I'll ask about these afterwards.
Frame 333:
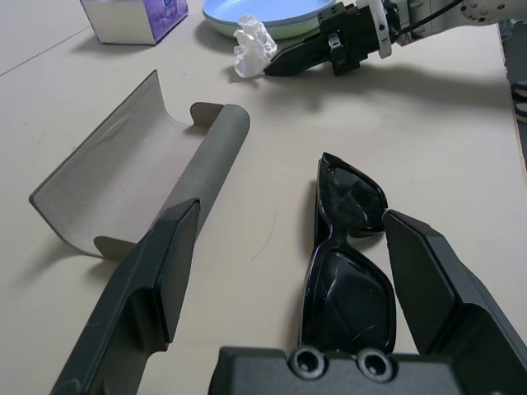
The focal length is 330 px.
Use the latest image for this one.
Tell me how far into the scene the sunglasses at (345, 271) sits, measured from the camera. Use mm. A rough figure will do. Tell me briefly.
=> Estimated at 186 millimetres.
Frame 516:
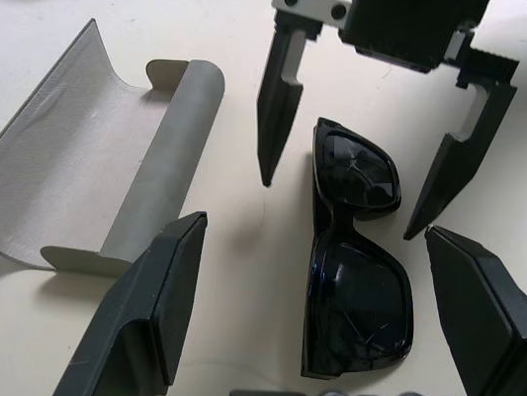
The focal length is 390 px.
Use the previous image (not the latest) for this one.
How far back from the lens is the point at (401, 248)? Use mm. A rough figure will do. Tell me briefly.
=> I'd say 110 millimetres.
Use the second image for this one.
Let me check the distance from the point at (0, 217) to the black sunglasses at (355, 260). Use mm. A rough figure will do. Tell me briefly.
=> Roughly 185 millimetres.
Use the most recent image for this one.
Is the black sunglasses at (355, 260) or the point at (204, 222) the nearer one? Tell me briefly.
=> The point at (204, 222) is closest.
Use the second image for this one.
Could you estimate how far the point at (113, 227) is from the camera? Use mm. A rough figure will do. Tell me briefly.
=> Looks like 200 millimetres.
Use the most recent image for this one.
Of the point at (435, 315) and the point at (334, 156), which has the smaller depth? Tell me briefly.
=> The point at (435, 315), it seems.
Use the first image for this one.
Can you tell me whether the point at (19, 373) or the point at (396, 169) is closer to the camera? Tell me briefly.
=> The point at (19, 373) is closer.
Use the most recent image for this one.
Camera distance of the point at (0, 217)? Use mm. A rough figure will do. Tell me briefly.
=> 210 millimetres or so.
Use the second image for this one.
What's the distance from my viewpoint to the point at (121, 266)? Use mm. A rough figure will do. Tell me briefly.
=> Looks like 196 millimetres.
